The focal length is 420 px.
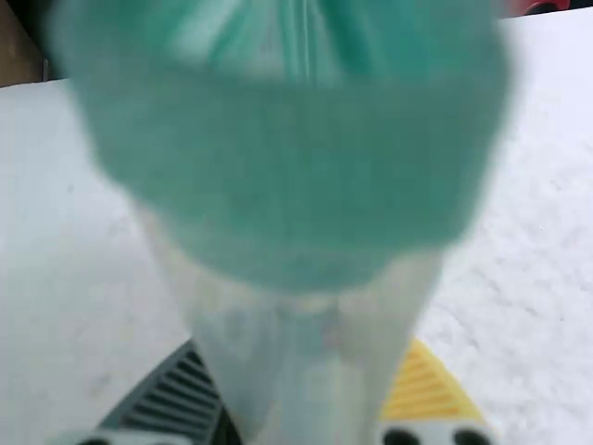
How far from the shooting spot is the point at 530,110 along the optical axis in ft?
1.258

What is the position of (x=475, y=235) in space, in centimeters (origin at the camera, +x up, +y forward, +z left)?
(-0.7, 27.7, -11.8)

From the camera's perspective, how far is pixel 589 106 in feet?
1.284

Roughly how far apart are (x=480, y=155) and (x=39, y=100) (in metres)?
0.395

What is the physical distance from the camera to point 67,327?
0.250 meters

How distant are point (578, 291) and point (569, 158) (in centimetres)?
13.4

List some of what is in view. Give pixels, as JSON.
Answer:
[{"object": "pouch", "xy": [296, 185]}]

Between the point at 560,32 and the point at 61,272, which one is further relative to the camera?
the point at 560,32

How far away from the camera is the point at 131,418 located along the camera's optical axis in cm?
6.7

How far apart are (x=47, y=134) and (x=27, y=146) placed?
0.78 inches

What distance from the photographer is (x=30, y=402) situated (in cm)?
22.2

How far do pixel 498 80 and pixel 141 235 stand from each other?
30.8cm

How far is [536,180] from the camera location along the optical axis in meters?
0.329

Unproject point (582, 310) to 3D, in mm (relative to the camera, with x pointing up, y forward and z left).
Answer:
(-52, 257, -175)

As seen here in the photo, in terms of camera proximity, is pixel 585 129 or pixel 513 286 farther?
pixel 585 129

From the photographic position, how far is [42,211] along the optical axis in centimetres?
31.0

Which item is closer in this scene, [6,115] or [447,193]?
[447,193]

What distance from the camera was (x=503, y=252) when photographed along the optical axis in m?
0.284
